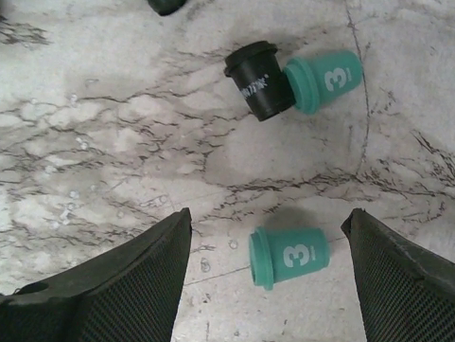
<question>If the marble is struck on the side facing toward the black coffee capsule @ [253, 67], which way does it get knocked from the camera's view, left or right?</question>
<answer>left</answer>
<question>If I tell a helper to swap the black coffee capsule @ [253, 67] with the marble, in which direction would they carry the black coffee capsule @ [253, 67] across the image, left or right?</question>
<answer>left</answer>
